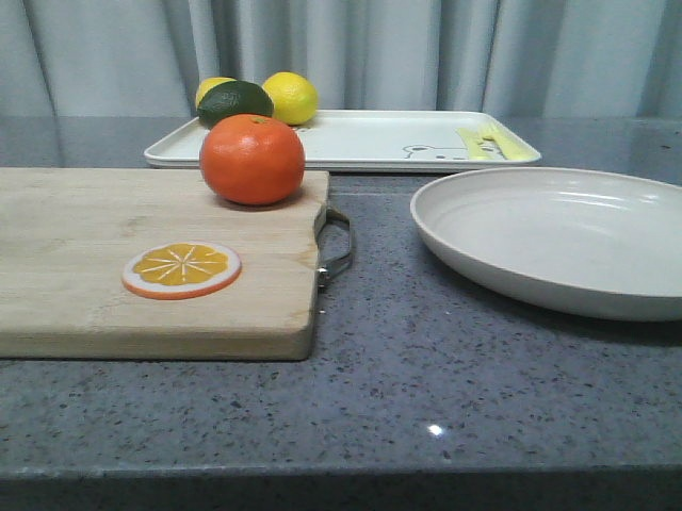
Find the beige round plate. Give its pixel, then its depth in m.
(630, 227), 0.354 m
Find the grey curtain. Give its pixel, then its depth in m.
(508, 60), 0.735 m
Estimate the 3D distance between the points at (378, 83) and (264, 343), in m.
0.622
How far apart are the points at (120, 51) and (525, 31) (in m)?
0.559
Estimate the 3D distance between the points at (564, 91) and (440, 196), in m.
0.547
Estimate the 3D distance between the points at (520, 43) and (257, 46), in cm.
36.9
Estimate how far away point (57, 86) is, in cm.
74.8
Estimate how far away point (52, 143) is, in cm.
76.2
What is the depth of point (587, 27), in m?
0.761
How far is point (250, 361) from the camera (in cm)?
22.3
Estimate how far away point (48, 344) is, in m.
0.222
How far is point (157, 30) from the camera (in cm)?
71.2
